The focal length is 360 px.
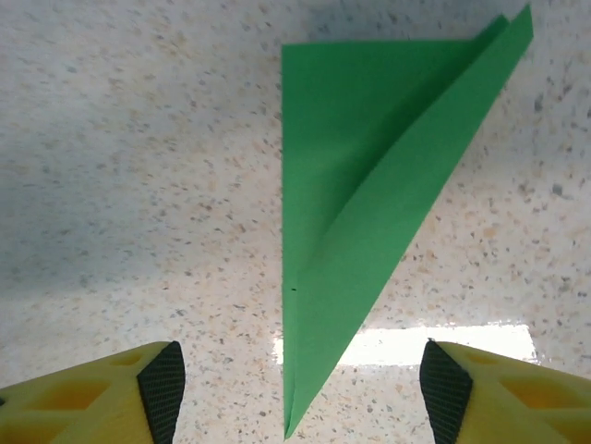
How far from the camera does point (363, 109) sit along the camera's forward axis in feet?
0.48

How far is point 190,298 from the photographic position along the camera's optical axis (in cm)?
20.2

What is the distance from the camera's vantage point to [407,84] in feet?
0.45

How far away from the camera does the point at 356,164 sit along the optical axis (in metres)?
0.15

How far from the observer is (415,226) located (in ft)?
0.49

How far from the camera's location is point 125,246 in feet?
0.69

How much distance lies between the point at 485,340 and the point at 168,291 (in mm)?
163

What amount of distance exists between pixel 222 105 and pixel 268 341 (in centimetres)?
12.1

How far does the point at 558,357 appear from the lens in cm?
14.5

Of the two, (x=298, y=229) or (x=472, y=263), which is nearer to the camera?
(x=472, y=263)

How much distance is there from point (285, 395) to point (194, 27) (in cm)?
18.9

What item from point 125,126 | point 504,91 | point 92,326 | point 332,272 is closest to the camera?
point 504,91

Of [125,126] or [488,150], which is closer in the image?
[488,150]

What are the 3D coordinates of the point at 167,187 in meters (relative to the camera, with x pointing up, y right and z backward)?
(0.020, -0.067, -0.188)

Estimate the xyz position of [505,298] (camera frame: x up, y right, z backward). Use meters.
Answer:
(-0.030, 0.085, -0.146)

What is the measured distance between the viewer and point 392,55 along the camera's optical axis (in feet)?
0.45

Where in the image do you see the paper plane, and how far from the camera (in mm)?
(369,213), 154 mm

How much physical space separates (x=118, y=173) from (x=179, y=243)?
0.05 metres
